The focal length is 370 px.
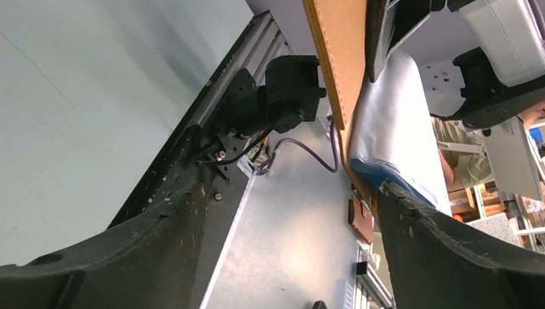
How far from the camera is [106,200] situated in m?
0.359

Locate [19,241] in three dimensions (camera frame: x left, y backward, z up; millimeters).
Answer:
(193, -292, -66)

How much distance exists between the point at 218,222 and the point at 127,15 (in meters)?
0.273

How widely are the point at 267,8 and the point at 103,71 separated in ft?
1.461

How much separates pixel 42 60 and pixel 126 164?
12.2cm

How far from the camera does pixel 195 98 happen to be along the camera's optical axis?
502 mm

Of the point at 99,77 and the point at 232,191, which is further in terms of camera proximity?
the point at 232,191

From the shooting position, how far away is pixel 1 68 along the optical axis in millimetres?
309

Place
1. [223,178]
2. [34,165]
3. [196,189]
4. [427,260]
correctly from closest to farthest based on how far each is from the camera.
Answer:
[427,260], [196,189], [34,165], [223,178]

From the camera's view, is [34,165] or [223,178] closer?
[34,165]

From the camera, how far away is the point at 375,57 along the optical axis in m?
0.159

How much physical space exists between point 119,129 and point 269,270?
0.953 ft

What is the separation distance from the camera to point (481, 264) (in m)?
0.065

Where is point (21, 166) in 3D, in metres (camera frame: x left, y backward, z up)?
(0.201, -0.305, -0.009)

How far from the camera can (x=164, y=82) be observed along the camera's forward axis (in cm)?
46.0

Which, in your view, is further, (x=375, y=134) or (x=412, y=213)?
(x=375, y=134)

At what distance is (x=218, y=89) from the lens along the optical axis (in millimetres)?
537

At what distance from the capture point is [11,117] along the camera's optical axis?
1.009 ft

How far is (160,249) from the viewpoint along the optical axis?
0.327 ft

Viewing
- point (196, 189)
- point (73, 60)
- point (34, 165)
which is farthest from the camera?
point (73, 60)

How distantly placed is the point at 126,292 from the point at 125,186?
0.321m

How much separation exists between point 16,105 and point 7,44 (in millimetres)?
54

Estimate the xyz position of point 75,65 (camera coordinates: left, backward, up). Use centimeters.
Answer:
(19.2, -36.5, 8.7)
